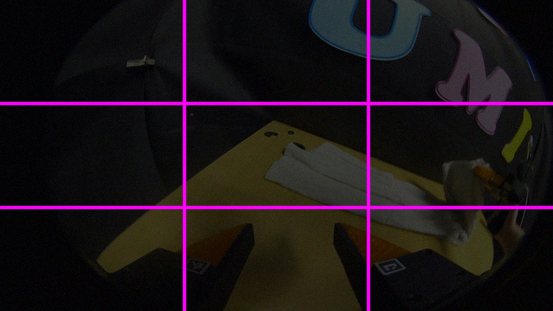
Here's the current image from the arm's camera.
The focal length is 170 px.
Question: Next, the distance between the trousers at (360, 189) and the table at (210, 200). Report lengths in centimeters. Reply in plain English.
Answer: About 35.1 centimeters.

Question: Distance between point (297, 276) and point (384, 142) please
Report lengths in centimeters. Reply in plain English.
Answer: About 53.3 centimeters, straight-line.

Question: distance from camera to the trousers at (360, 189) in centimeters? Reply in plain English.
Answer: 39.4 centimeters.

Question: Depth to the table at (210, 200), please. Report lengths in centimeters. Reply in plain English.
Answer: The camera is 29.0 centimeters from the table at (210, 200).

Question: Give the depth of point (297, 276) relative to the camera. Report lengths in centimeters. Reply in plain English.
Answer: Approximately 18.6 centimeters.

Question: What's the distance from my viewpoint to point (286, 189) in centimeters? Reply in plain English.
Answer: It's 36.0 centimeters away.

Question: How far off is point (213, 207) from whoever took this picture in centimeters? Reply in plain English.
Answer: Close to 27.7 centimeters.

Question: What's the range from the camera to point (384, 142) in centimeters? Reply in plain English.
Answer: Roughly 50.5 centimeters.

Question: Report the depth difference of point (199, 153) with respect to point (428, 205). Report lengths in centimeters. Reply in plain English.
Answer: Point (199, 153) is farther by 30.0 centimeters.

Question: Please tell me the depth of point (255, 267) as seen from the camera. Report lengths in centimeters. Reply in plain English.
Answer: The camera is 19.2 centimeters from point (255, 267).

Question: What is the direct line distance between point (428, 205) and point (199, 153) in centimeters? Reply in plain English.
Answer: About 85.6 centimeters apart.

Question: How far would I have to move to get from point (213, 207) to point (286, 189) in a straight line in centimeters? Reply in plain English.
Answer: Approximately 16.0 centimeters.

